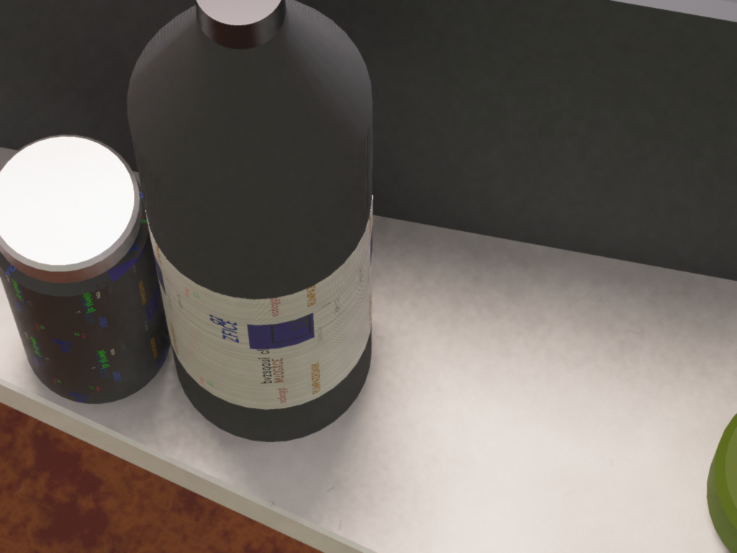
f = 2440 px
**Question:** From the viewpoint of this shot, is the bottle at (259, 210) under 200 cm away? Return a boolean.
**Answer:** True

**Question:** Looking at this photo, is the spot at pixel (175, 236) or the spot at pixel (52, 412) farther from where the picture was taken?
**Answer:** The spot at pixel (52, 412)

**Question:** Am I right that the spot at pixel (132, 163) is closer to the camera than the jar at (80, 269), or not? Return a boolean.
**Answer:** False

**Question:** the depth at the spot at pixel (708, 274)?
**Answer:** Approximately 110.0 cm

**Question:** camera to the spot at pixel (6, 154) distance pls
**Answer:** Approximately 112.6 cm

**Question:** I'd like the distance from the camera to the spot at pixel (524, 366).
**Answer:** Approximately 108.3 cm

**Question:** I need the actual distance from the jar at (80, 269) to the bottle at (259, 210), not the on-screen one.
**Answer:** Approximately 11.9 cm

